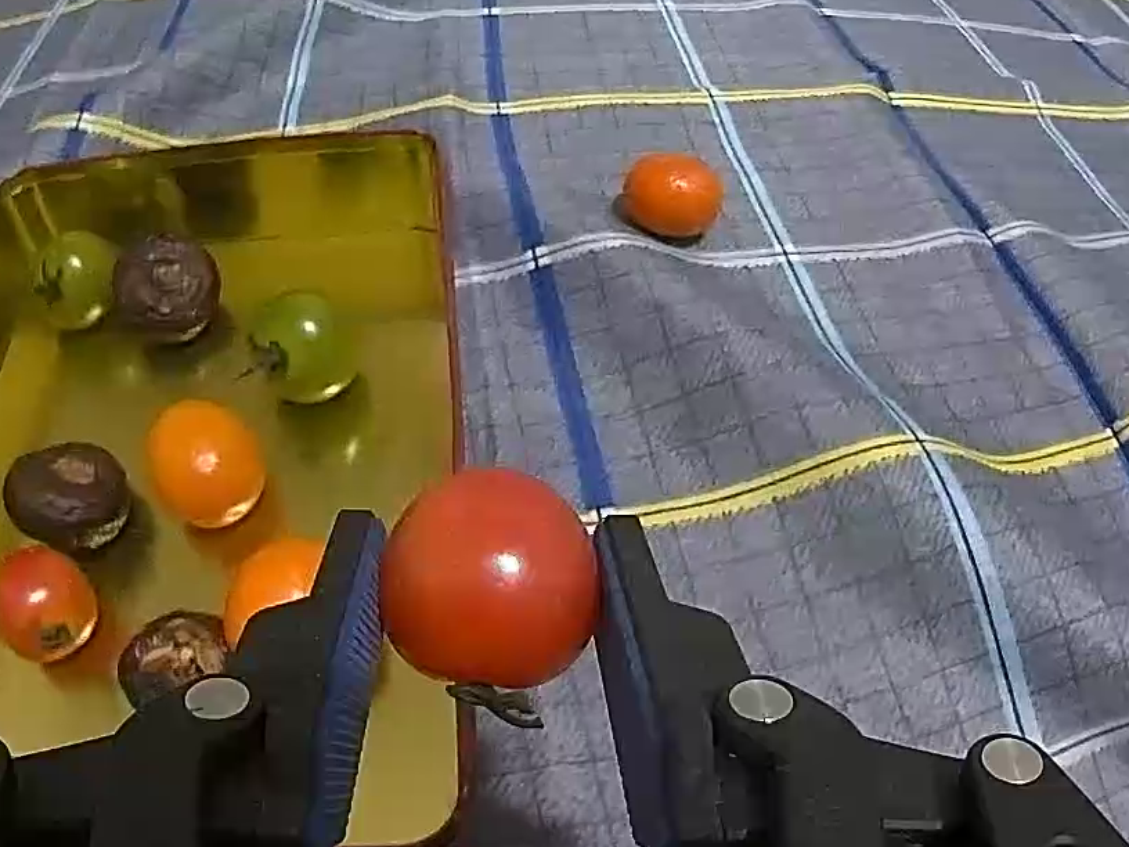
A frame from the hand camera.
1. Find a red tomato. Give the pixel, then the depth in cm.
(489, 577), 10 cm
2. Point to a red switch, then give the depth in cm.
I can't answer that: there isn't a red switch in the photo.
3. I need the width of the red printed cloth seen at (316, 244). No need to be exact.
No red printed cloth in view, so I can't say.
